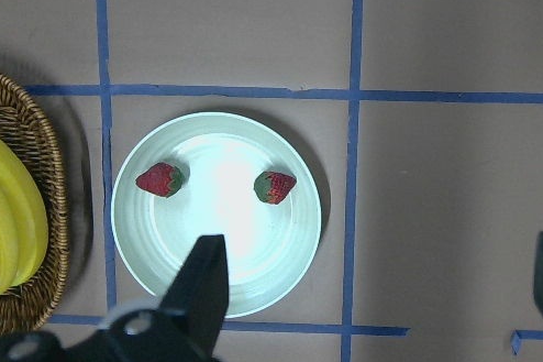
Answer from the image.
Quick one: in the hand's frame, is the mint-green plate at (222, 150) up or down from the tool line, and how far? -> down: 5.5 cm
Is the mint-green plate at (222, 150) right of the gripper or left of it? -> left
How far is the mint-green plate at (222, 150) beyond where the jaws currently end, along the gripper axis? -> about 32.4 cm
